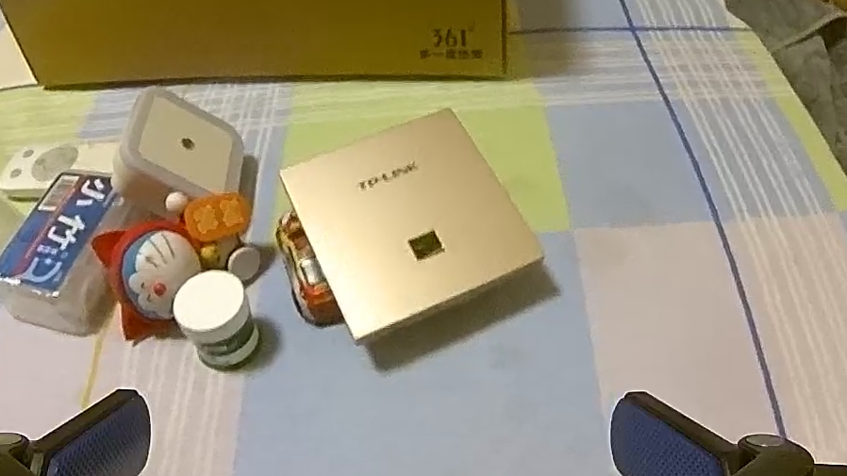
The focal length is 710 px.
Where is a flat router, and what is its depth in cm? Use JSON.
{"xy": [411, 236], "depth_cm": 29.2}
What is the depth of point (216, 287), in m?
0.29
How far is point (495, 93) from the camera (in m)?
0.40
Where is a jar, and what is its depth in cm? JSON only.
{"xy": [213, 320], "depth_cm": 27.6}
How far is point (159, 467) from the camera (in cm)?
26.8
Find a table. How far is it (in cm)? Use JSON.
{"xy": [666, 236], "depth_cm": 31.7}
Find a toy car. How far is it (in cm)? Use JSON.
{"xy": [306, 269], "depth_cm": 30.4}
